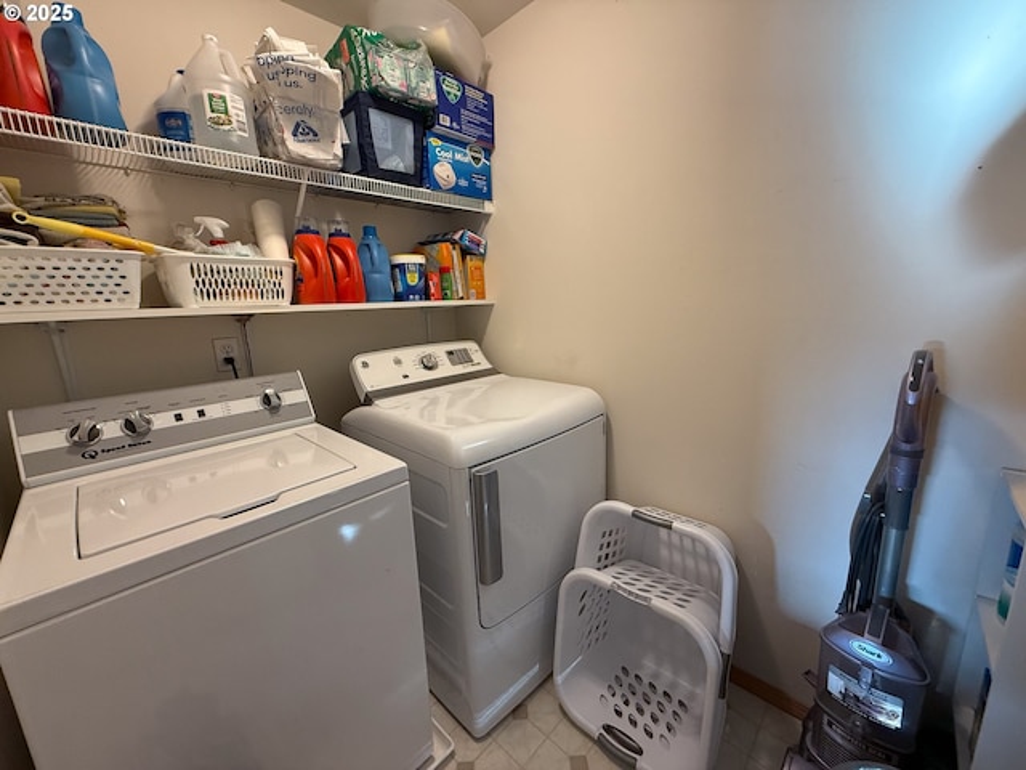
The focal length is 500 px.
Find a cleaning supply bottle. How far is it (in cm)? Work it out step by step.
Location: (218, 100)
Edge pixels: (204, 36), (234, 151)
Apparent size = √((234 - 204)² + (151 - 36)²) = 119 px
True size ≈ 29.2 cm
Depth = focal length × true size / apparent size = 500 × 29.2 / 119 = 122.7 cm
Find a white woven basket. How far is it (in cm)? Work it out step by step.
Location: (223, 281)
Edge pixels: (157, 278), (290, 284)
Apparent size = √((290 - 157)² + (284 - 278)²) = 133 px
True size ≈ 33.8 cm
Depth = focal length × true size / apparent size = 500 × 33.8 / 133 = 127.1 cm
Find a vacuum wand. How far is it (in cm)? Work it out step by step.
Location: (901, 482)
Edge pixels: (876, 639), (924, 350)
Apparent size = √((924 - 876)² + (639 - 350)²) = 293 px
True size ≈ 62.4 cm
Depth = focal length × true size / apparent size = 500 × 62.4 / 293 = 106.5 cm
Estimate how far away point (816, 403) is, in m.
1.275
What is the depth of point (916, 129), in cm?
107.7
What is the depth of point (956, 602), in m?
1.160
